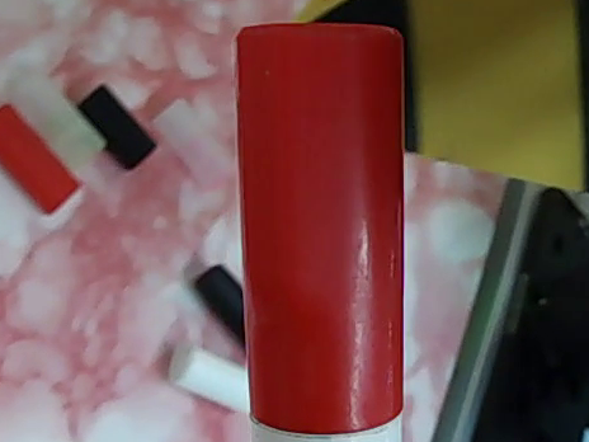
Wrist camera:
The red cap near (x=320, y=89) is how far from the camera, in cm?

7.6cm, roughly.

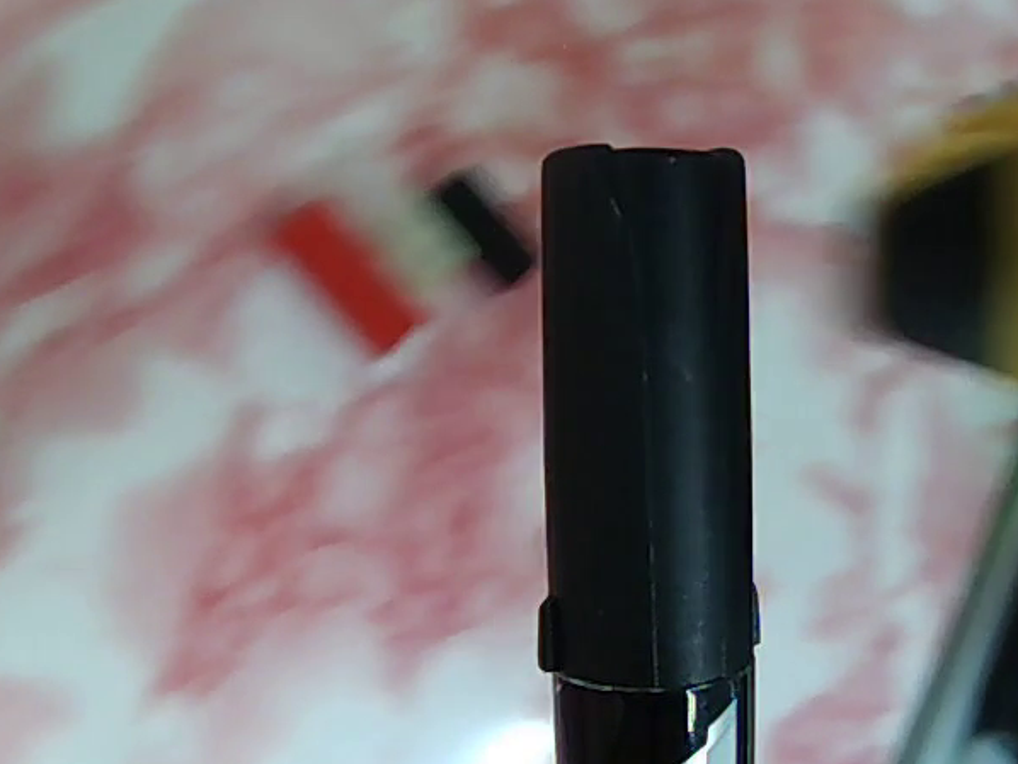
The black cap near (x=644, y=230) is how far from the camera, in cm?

7.8cm, roughly.

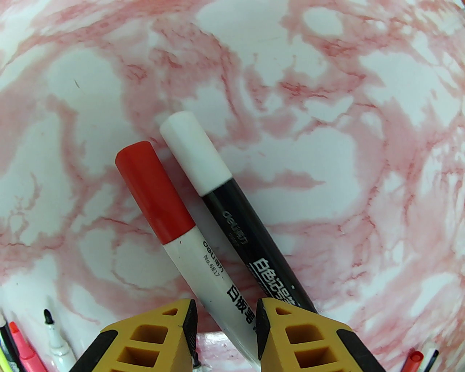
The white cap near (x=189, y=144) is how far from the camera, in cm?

9.0cm, roughly.

